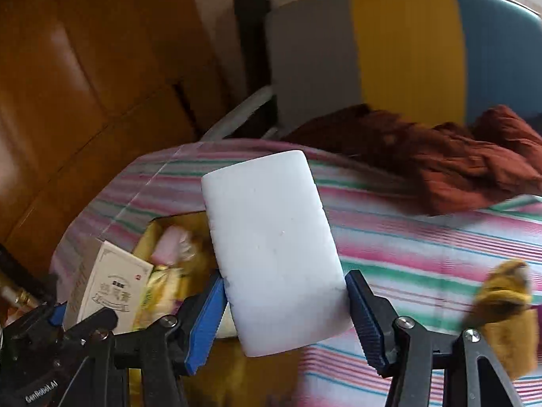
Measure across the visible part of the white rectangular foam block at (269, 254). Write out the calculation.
Real span ≈ 5.2 cm
Opposite edges: (219, 268), (332, 238)
Span in pixels = √((332 − 219)² + (268 − 238)²) = 117 px
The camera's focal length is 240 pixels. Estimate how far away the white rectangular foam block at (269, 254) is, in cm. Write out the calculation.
Depth = focal length × real span ÷ span in pixels = 240 × 5.2 ÷ 117 = 10.7 cm
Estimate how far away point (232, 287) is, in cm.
10.2
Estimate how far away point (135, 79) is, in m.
0.819
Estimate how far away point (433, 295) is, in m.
0.211
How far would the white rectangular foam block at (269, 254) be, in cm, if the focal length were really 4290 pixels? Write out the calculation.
Depth = focal length × real span ÷ span in pixels = 4290 × 5.2 ÷ 117 = 190.7 cm
